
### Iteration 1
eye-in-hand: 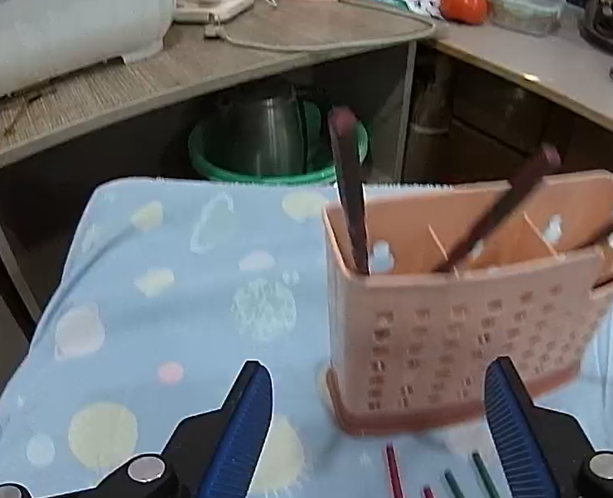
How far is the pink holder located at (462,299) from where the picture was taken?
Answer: Around 235 millimetres
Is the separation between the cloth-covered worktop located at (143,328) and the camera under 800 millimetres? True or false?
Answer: True
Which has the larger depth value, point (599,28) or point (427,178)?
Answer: Point (427,178)

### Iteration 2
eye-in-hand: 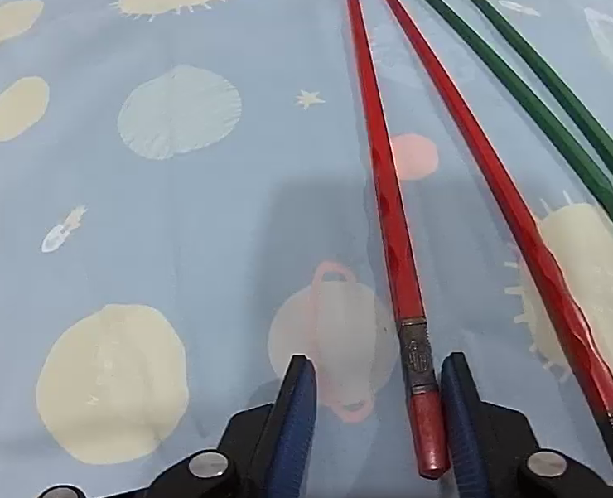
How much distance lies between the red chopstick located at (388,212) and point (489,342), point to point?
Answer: Around 49 millimetres
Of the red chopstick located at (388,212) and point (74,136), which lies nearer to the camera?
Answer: The red chopstick located at (388,212)
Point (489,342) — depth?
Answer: Around 128 millimetres
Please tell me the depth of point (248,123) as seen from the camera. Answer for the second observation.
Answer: Around 177 millimetres
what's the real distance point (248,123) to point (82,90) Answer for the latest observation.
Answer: Around 81 millimetres
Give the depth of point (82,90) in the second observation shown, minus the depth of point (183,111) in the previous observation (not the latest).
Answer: -781 millimetres
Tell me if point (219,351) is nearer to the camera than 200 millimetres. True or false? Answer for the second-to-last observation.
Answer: False
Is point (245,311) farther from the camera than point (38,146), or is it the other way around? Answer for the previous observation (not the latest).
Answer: Point (38,146)
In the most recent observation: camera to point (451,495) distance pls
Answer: Around 108 millimetres
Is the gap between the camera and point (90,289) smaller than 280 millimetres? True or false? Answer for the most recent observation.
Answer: True
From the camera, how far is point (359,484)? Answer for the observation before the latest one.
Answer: Around 292 millimetres
